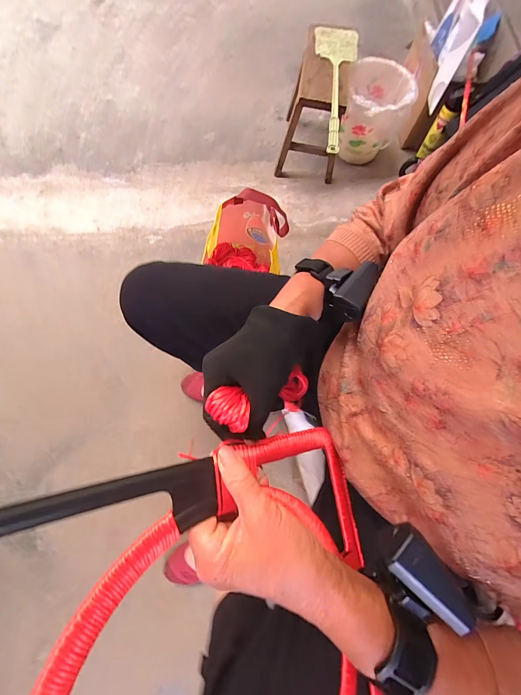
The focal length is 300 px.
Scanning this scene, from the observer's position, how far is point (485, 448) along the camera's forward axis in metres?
0.206

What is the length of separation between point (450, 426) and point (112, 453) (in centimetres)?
81.0

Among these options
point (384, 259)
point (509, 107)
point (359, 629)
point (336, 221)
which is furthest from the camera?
point (336, 221)

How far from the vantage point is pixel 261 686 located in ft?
1.207

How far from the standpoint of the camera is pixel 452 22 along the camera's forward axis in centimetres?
83.7

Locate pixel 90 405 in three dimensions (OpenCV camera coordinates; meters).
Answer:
(-0.477, 0.163, 0.831)

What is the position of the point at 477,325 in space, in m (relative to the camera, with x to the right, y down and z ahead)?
(0.149, -0.015, 0.205)

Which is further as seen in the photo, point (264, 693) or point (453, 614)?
point (264, 693)

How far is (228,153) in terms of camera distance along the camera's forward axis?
1.103 metres

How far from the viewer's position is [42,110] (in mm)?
1162

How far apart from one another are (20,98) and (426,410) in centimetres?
168.8

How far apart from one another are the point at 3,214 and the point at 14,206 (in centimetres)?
4.4

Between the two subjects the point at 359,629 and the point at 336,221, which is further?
the point at 336,221

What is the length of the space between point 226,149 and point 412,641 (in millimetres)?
1313

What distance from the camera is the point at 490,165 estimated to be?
0.711ft

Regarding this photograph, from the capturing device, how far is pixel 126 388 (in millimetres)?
859

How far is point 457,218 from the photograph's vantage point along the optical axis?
0.222 meters

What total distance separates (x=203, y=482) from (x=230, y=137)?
1243 millimetres

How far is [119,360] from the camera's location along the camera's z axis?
2.848 feet

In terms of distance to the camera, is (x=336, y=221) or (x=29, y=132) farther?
(x=29, y=132)

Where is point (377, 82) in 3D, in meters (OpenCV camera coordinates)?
(0.369, -0.839, 0.953)

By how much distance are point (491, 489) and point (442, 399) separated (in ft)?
0.219

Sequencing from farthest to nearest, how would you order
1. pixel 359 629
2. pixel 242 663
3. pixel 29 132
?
pixel 29 132
pixel 242 663
pixel 359 629
